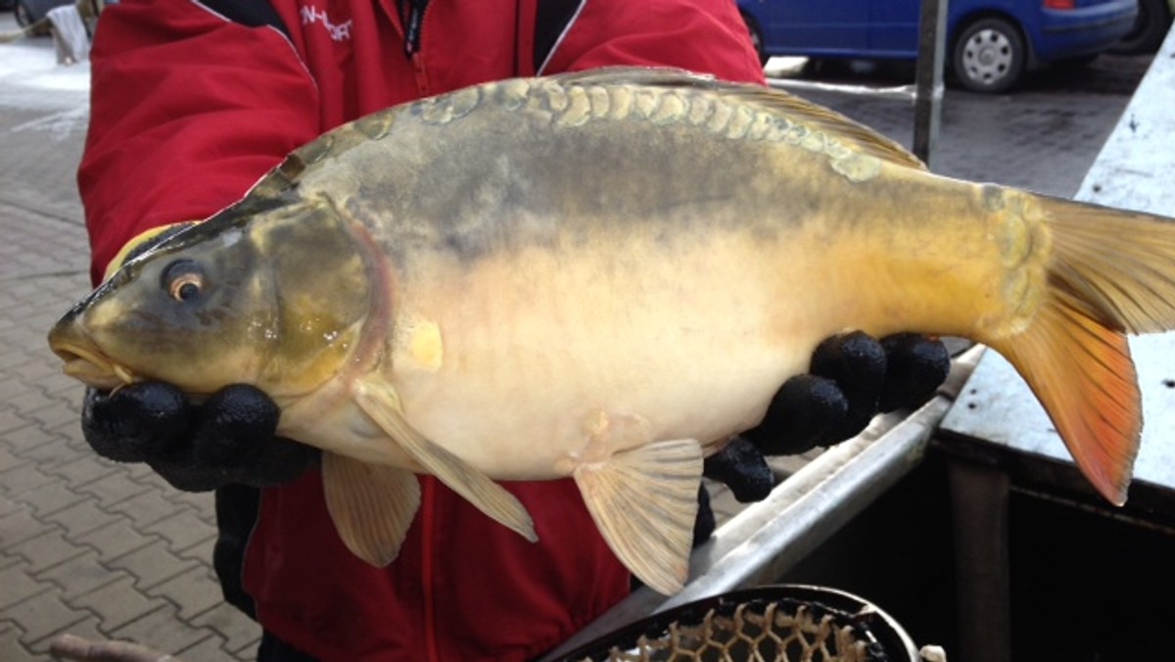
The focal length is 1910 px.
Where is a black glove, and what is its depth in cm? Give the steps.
Position in the image: (832, 402)
Edge pixels: (712, 478), (938, 341)
Size in pixels = sqrt((938 - 712)**2 + (478 - 341)**2) = 264 px
Physical size ~ 10.5 cm
Depth = focal length * physical size / size in pixels = 1910 * 10.5 / 264 = 76.0 cm
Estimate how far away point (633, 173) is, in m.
0.724
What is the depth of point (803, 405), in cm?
74.5
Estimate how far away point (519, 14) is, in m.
0.857
